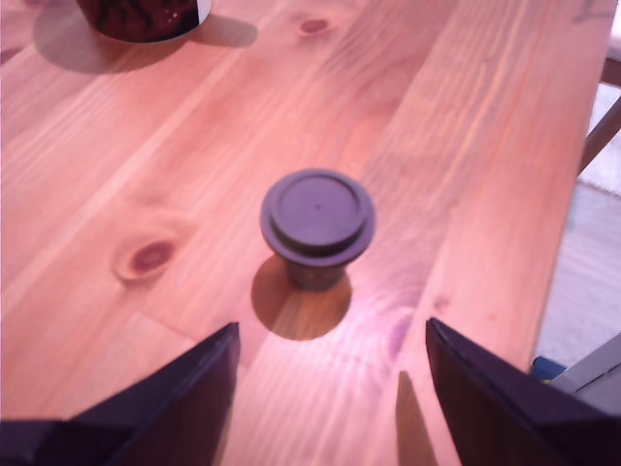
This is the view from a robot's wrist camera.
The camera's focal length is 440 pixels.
Give the range difference of the surface at (568, 207) relative to the surface at (437, 343). Answer in a sentence. How much farther the surface at (568, 207) is than the surface at (437, 343) from the camera: 7 centimeters.
Estimate the distance from the camera to the surface at (84, 201). Answer in a sentence. The distance between the camera and the surface at (84, 201) comes out to 18 centimeters.
Tell me how far into the scene the surface at (498, 291) sits, measured from the camera. Answer in a sentence. The surface at (498, 291) lies at roughly 17 centimeters from the camera.
Camera-to-surface at (403, 154) range? Tell me briefly. The camera depth at the surface at (403, 154) is 20 centimeters.
Let me know the depth of the surface at (332, 310). Answer in a sentence. The camera is separated from the surface at (332, 310) by 16 centimeters.
Kindly provide the distance between the surface at (498, 291) and the surface at (262, 313). Answer in a sentence. The vector from the surface at (498, 291) to the surface at (262, 313) has a length of 9 centimeters.
